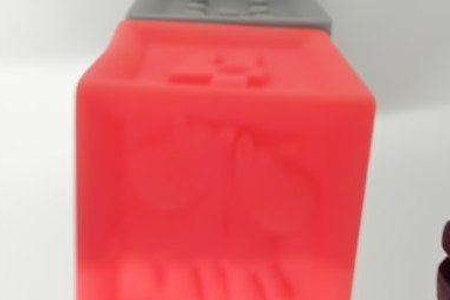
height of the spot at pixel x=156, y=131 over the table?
10.4 cm

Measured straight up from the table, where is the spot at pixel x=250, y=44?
6.3 cm

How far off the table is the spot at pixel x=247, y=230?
10.3 cm

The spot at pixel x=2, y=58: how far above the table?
0.0 cm

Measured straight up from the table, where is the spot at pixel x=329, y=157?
10.3 cm

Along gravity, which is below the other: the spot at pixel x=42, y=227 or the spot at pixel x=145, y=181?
The spot at pixel x=42, y=227

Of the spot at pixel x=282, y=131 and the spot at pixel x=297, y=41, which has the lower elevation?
The spot at pixel x=297, y=41

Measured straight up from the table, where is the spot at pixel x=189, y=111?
10.3 cm

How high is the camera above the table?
20.4 cm

